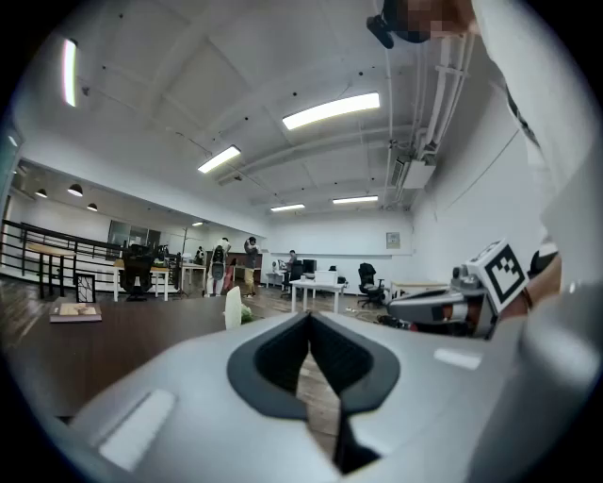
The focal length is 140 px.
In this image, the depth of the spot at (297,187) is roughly 4251 mm.
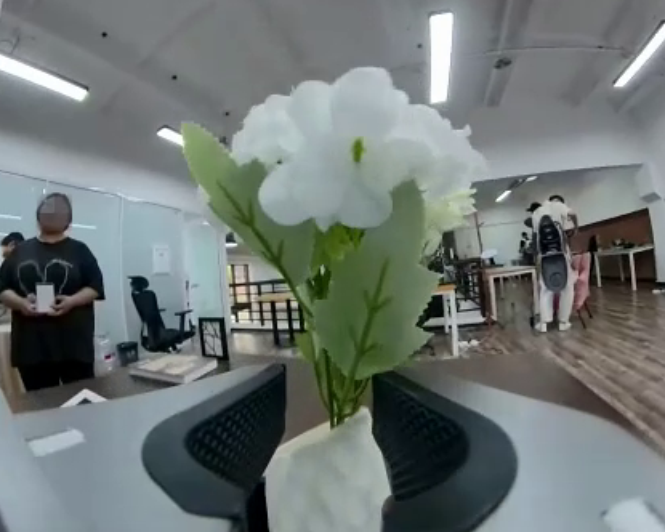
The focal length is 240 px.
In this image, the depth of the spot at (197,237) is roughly 4137 mm.
